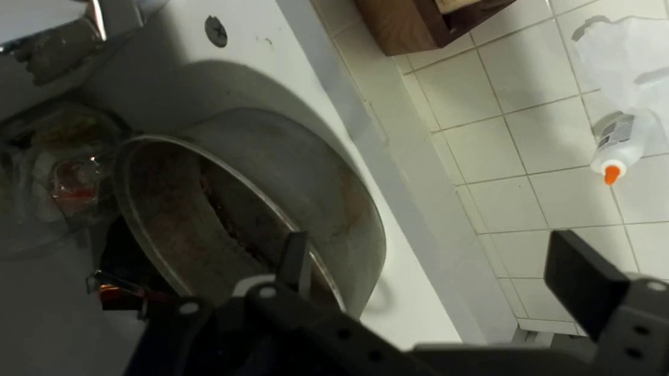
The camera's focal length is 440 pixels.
The cabinet shelf near [406, 299] appears at a camera distance of 26cm.
Depth-wise, of the pot near [324, 181] and the spot at pixel [366, 77], the nearer is the pot near [324, 181].
In this image, the depth of the spot at pixel [247, 130] is roughly 21cm.
The spot at pixel [129, 109] lies at roughly 31cm from the camera.
Looking at the spot at pixel [476, 161] and the spot at pixel [259, 68], what sits nearer the lens is the spot at pixel [259, 68].
Looking through the camera, the spot at pixel [585, 315] is about 13cm away.
The depth of the spot at pixel [475, 231] is 84cm.
